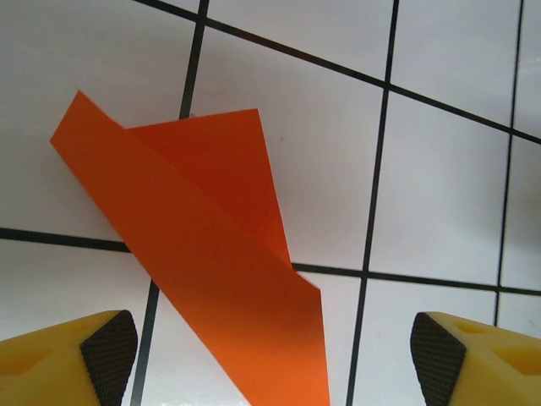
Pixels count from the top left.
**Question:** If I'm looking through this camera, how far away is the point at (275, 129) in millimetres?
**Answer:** roughly 154 millimetres

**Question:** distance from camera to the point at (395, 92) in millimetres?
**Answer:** roughly 180 millimetres

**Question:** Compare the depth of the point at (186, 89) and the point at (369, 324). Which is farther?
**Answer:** the point at (369, 324)

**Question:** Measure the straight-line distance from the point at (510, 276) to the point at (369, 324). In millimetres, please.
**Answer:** roughly 109 millimetres

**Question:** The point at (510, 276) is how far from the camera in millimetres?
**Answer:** roughly 208 millimetres

